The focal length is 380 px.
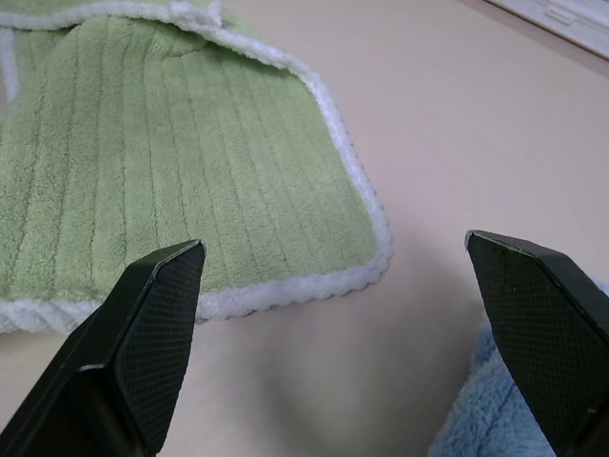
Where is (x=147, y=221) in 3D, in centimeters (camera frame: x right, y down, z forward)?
(-6.1, -0.3, 15.1)

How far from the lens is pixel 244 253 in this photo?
15.3cm

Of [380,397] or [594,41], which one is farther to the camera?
[594,41]

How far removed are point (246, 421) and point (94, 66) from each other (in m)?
0.190

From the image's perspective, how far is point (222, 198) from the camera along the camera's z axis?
0.166m

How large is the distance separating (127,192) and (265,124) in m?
0.081

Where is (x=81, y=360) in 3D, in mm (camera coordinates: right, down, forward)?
(-33, 20, 56)

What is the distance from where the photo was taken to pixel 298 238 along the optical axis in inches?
6.35

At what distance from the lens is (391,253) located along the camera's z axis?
164 millimetres

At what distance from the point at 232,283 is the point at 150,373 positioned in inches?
3.16

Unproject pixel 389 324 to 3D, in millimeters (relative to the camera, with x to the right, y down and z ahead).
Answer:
(35, 38, 147)

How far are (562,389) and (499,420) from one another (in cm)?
4.3

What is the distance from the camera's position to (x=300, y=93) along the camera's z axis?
0.218m

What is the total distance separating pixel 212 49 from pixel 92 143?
10.2 cm

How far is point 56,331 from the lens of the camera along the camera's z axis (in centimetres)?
12.4

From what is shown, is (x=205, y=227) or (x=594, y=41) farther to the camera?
(x=594, y=41)

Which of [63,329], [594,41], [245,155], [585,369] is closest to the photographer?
[585,369]

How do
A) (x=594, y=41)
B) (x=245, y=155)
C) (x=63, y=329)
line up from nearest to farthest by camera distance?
(x=63, y=329) → (x=245, y=155) → (x=594, y=41)

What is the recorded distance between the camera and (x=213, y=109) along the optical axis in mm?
201

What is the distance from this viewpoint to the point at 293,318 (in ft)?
0.476

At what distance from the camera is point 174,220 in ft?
0.506

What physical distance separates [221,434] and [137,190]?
0.101m

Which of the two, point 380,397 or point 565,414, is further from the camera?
point 380,397
